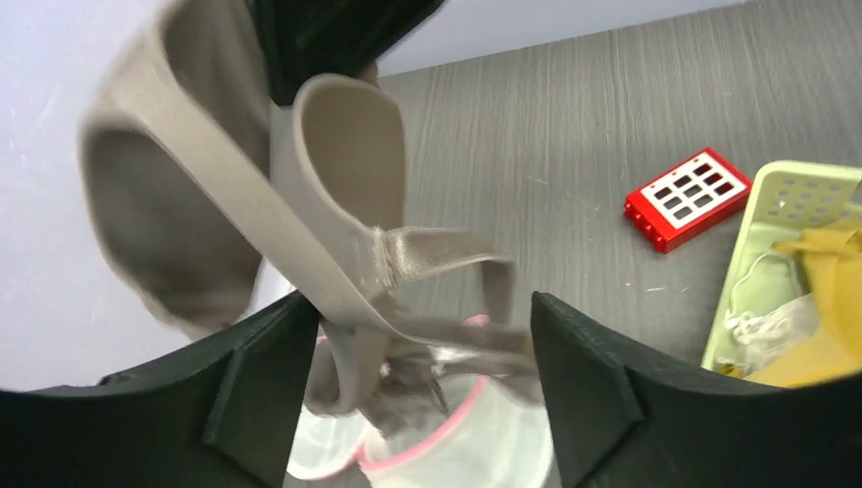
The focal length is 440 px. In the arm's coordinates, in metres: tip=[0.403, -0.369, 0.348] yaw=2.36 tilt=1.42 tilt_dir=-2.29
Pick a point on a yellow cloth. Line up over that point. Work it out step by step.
Yellow cloth: pixel (824, 358)
Going straight down, the gripper lands at: (569, 428)
Offset right in the image ≈ 0.194 m
Offset up in the image ≈ 0.030 m
Image right, in the arm's axes = (cos(yaw), sin(yaw)) = (cos(2.36), sin(2.36)) = (-0.710, 0.704)
Image up, in the arm's axes = (-sin(yaw), cos(yaw)) = (-0.704, -0.710)
Move = offset right * image right + offset up * image up = 0.194 * (-0.710, 0.704) + 0.030 * (-0.704, -0.710) = (-0.159, 0.115) m
New position = tip + move = (0.403, -0.369) + (-0.159, 0.115) = (0.244, -0.254) m
Distance to move = sqrt((-0.159)^2 + 0.115^2) = 0.196 m
Already lined up (within 0.02 m)? 0.196 >= 0.02, so no
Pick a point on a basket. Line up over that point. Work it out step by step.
Basket: pixel (806, 193)
Going straight down, the gripper lands at: (569, 428)
Offset right in the image ≈ 0.229 m
Offset up in the image ≈ 0.162 m
Image right, in the arm's axes = (cos(yaw), sin(yaw)) = (cos(2.36), sin(2.36)) = (-0.710, 0.704)
Image up, in the arm's axes = (-sin(yaw), cos(yaw)) = (-0.704, -0.710)
Move = offset right * image right + offset up * image up = 0.229 * (-0.710, 0.704) + 0.162 * (-0.704, -0.710) = (-0.277, 0.046) m
New position = tip + move = (0.403, -0.369) + (-0.277, 0.046) = (0.126, -0.323) m
Distance to move = sqrt((-0.277)^2 + 0.046^2) = 0.281 m
Already lined up (within 0.02 m)? 0.281 >= 0.02, so no
